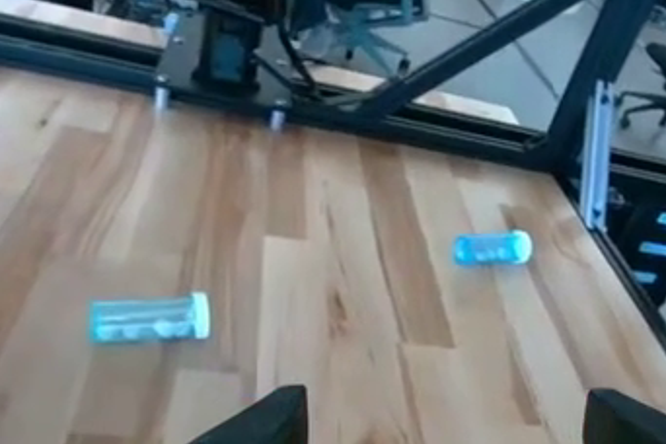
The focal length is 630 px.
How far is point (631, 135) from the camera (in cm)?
360.2
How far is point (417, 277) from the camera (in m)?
0.483
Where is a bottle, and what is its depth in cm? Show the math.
Pixel: (160, 320)
Edge pixels: (90, 322), (208, 314)
Span in the image = √((208 - 90)² + (322 - 314)²) = 118 px
Real span ≈ 6.3 cm
Distance from the camera = focal length × real span / span in the image = 630 × 6.3 / 118 = 33.6 cm
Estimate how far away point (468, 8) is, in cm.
398.7
